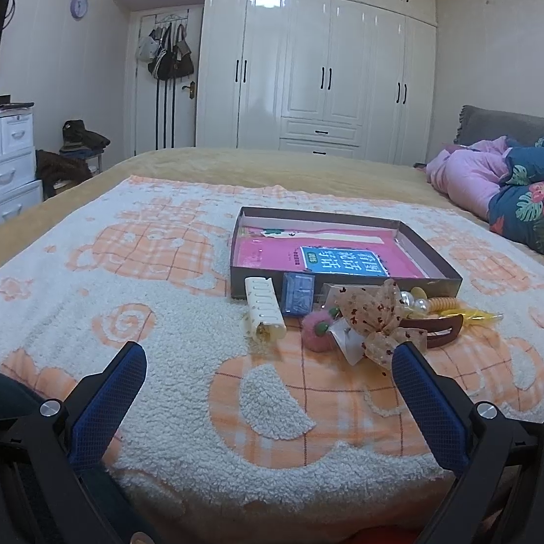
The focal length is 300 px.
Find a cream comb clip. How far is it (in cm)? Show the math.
Position in the image: (264, 312)
Endpoints: (247, 309), (279, 306)
Apparent span = √((279 − 247)² + (309 − 306)²) = 32 px
Real span ≈ 2.8 cm
Depth = focal length × real span ÷ apparent span = 300 × 2.8 ÷ 32 = 26.2 cm
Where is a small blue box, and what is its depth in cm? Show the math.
Position in the image: (298, 293)
Endpoints: (296, 316), (299, 273)
Apparent span = √((299 − 296)² + (316 − 273)²) = 43 px
Real span ≈ 4.3 cm
Depth = focal length × real span ÷ apparent span = 300 × 4.3 ÷ 43 = 30.0 cm
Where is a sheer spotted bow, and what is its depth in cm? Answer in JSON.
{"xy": [375, 324], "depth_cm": 23.5}
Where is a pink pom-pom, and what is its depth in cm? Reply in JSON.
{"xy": [313, 330], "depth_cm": 26.0}
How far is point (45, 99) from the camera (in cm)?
151.4
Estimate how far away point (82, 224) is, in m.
0.471
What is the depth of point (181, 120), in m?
2.961
